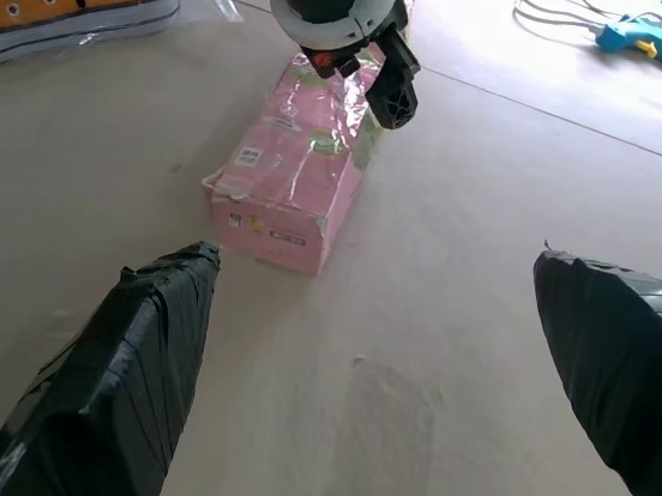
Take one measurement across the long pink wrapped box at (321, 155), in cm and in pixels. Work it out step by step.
True size: about 6.4 cm
Edge pixels: (252, 127), (362, 172)
Size in the image = sqrt((362 - 252)^2 + (172 - 127)^2) = 119 px
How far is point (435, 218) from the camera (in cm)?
26.9
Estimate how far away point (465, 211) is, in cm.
27.6
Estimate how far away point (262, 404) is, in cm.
19.0
